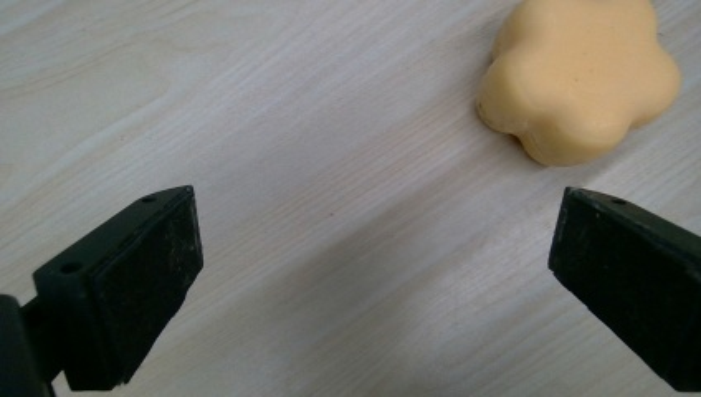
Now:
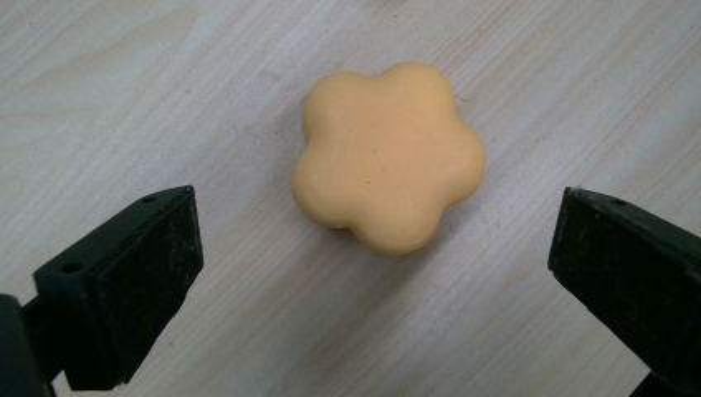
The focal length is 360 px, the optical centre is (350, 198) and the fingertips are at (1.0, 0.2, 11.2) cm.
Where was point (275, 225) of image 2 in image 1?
[443, 129]
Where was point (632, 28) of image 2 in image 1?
out of view
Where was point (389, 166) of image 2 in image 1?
[596, 69]
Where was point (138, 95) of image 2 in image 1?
out of view
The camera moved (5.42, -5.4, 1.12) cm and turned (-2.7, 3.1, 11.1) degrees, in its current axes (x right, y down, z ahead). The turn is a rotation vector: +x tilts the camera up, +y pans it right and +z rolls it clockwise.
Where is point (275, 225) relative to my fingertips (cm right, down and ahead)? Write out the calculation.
Match in image 1: (443, 129)
Lens distortion: small
With the camera's turn undone = (443, 129) rotated by (2.7, -3.1, -11.1) degrees = (407, 97)
Parallax in x = 407 - 275 = 132 px
Pixels from centre = 407 - 350 = 57 px
Depth = (focal length * move right - pixels from centre * move ahead) / parallax = (360 * 5.42 - 57 * 1.12) / 132 = (1951.2 - 63.84) / 132 = 1887.36 / 132 = 14.3 cm
Right of the camera = (x - centre x) * depth / focal length = (275 - 350) * 14.3 / 360 = -3.0 cm
Down from the camera = (y - centre y) * depth / focal length = (225 - 198) * 14.3 / 360 = 1.1 cm
From the fingertips = (right, down, depth) - fingertips = (-3.0, 1.1, 14.3) - (1.0, 0.2, 11.2) = (-4.0, 0.9, 3.1) cm
Would the fingertips close on that exact spot? no
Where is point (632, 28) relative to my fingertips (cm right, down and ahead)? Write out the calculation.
Match in image 1: out of view, so can't triangulate
Depth by eye: about 15.8 cm
Right of the camera = (x - centre x) * depth / focal length = (632 - 350) * 15.8 / 360 = 12.4 cm
Down from the camera = (y - centre y) * depth / focal length = (28 - 198) * 15.8 / 360 = -7.5 cm
From the fingertips = (right, down, depth) - fingertips = (12.4, -7.5, 15.8) - (1.0, 0.2, 11.2) = (11.4, -7.7, 4.6) cm
Would the fingertips close on that exact spot? no
